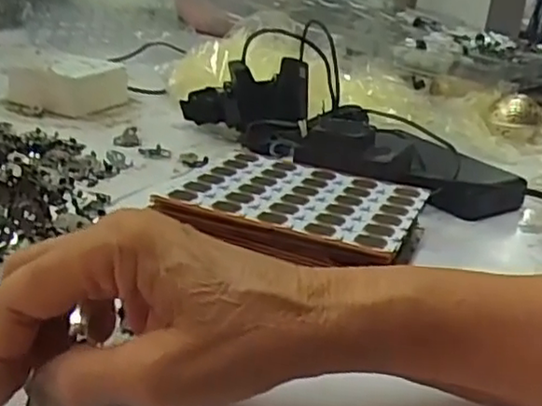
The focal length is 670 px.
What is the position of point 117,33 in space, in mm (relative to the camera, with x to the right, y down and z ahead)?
(-229, -253, 1010)

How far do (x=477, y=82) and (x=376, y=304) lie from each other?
0.543 metres

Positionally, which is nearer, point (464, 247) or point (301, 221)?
point (301, 221)

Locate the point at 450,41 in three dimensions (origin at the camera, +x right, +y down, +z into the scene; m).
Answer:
(0.219, -0.198, 0.820)

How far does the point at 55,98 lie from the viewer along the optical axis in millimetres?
670

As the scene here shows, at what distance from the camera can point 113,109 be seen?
27.64 inches

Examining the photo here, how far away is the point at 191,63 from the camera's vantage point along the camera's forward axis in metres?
0.734

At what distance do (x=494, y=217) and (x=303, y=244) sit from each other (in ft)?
0.676

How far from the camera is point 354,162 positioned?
1.594 feet

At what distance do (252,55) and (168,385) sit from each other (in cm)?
55.4

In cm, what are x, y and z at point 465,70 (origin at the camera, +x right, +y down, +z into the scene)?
(21.1, -14.4, 72.4)

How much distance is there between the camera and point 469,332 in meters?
0.259

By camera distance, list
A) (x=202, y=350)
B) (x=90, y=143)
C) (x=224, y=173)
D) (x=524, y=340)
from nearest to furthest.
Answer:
(x=202, y=350), (x=524, y=340), (x=224, y=173), (x=90, y=143)

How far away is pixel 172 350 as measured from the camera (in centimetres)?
22.7

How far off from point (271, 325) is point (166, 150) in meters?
0.380

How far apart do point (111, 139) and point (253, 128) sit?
129 millimetres

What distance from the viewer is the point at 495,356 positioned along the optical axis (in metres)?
0.263

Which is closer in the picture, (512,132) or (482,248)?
(482,248)

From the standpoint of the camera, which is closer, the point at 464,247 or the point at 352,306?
the point at 352,306

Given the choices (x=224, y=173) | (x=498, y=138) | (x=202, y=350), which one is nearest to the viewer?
(x=202, y=350)

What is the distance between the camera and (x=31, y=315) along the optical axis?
24.6 centimetres

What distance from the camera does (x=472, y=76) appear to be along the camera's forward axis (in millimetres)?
729

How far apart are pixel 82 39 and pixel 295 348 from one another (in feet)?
2.799
